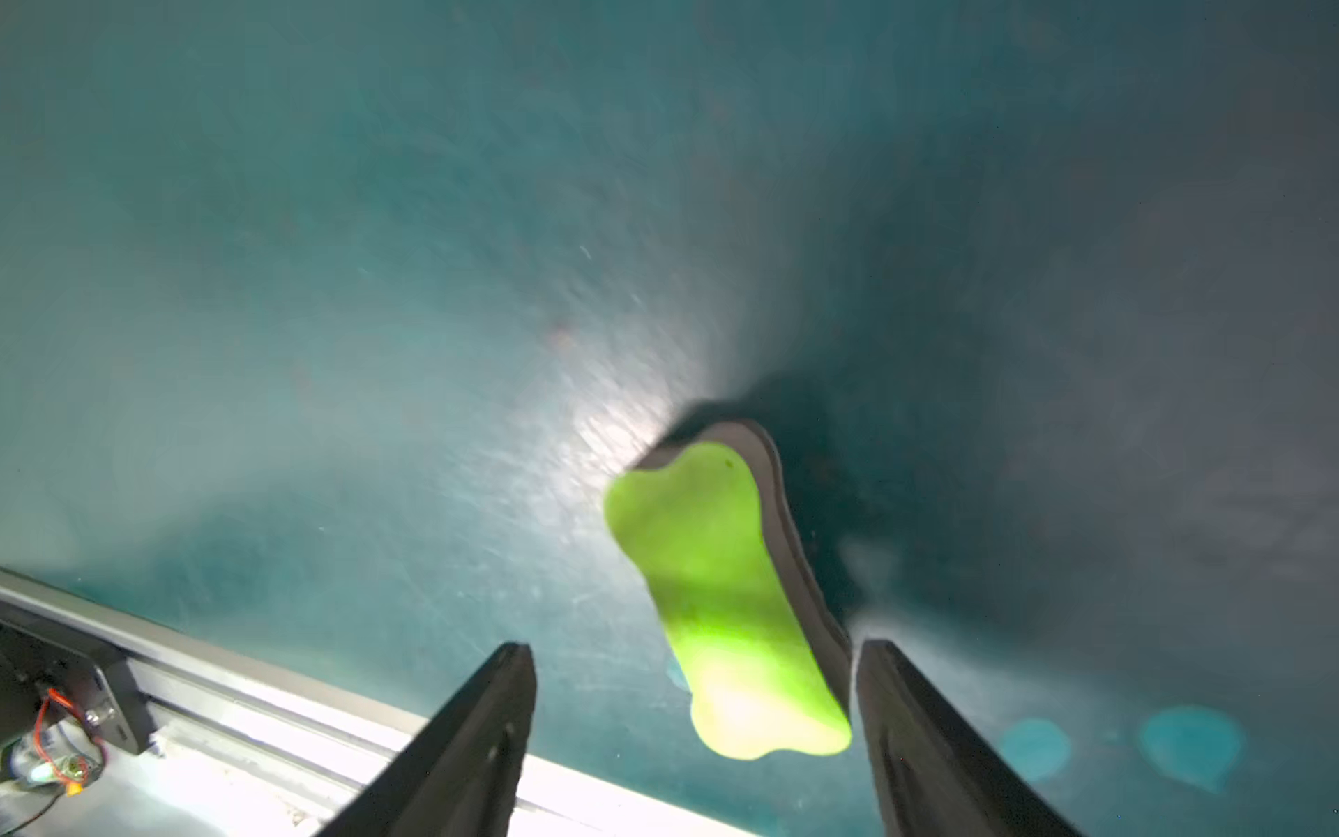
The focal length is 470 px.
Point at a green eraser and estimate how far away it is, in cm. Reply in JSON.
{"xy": [694, 510], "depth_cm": 9.4}
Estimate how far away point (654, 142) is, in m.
0.103
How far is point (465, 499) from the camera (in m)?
0.149
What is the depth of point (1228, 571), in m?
0.089
